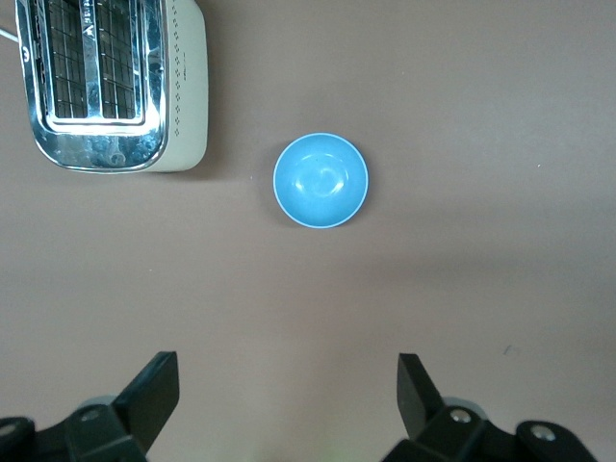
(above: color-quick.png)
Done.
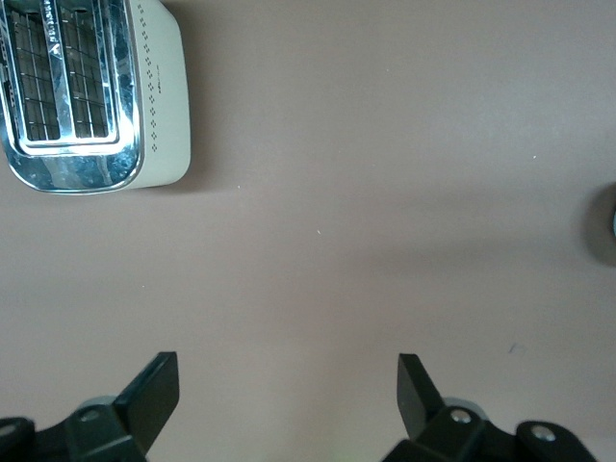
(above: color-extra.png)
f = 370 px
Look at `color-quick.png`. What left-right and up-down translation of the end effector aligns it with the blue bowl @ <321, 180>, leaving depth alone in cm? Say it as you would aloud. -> right by three centimetres and up by eleven centimetres
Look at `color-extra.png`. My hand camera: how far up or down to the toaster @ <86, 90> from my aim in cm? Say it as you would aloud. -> up by twenty centimetres
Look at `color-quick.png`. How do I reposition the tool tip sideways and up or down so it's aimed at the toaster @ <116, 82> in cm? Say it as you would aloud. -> left by twenty-one centimetres and up by twenty-one centimetres
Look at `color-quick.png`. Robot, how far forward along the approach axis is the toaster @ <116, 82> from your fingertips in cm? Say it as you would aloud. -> twenty-eight centimetres
